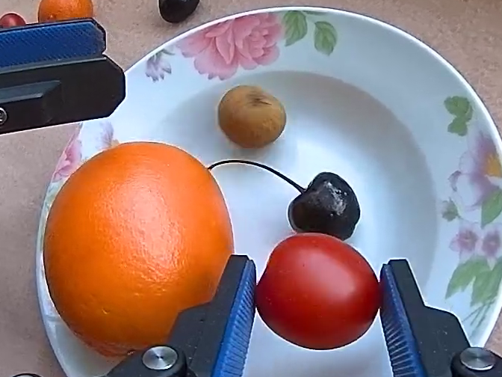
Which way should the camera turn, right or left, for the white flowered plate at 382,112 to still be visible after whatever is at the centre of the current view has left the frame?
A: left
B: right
B
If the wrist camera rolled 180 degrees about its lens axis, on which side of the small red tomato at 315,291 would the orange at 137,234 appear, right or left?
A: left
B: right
B
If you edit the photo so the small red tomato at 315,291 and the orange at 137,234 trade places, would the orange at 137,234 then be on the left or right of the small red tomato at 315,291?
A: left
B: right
B
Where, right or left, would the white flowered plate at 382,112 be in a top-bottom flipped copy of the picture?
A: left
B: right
B
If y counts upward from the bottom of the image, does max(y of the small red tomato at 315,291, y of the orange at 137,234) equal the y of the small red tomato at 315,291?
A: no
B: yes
A
